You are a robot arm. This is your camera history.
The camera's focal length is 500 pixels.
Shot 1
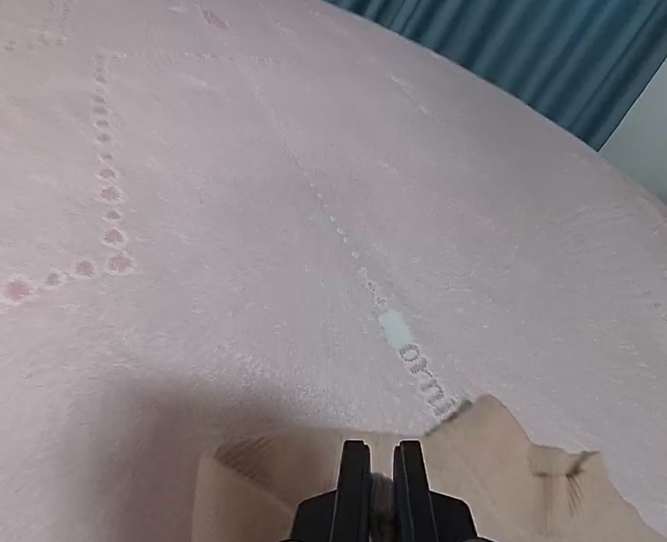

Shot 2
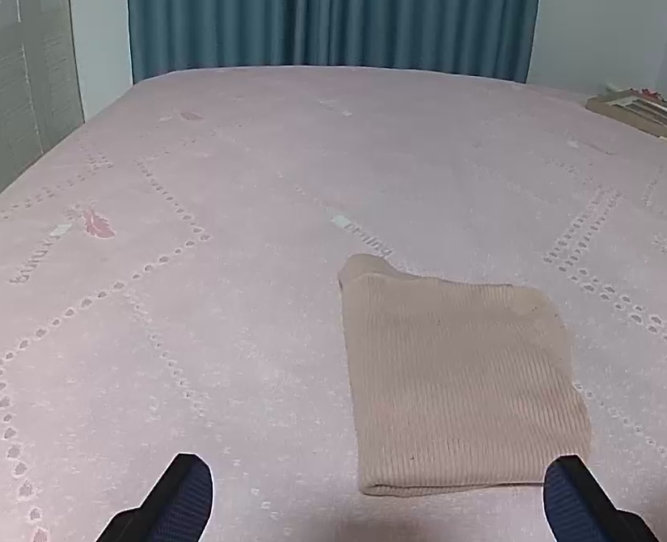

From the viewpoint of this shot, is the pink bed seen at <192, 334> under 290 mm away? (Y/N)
N
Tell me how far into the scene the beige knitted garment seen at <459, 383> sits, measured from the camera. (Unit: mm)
Maybe 397 mm.
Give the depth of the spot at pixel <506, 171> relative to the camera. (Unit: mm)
The spot at pixel <506, 171> sits about 920 mm away.
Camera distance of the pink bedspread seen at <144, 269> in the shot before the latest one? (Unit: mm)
Around 299 mm.
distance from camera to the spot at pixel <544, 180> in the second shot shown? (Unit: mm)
The camera is 895 mm from the spot at pixel <544, 180> in the second shot shown.
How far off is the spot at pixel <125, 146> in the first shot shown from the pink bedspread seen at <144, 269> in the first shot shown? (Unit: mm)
My estimate is 150 mm.
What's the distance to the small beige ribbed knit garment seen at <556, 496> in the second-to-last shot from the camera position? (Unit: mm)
Somewhere near 274 mm.
